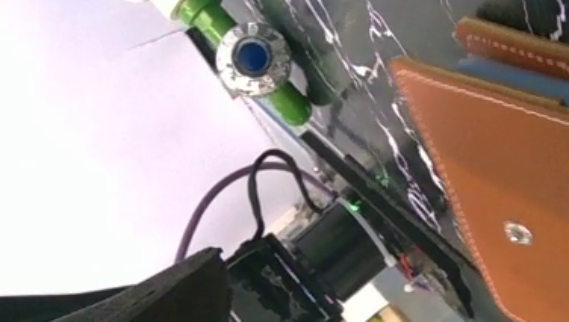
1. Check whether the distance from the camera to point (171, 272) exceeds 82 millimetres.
yep
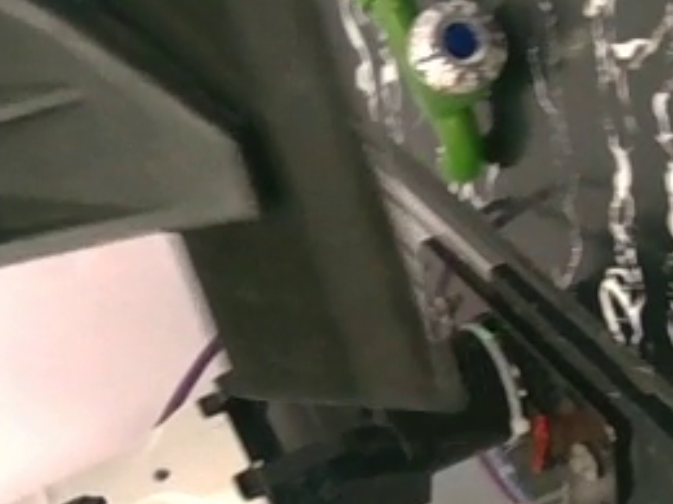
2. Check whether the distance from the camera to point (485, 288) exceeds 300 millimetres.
yep
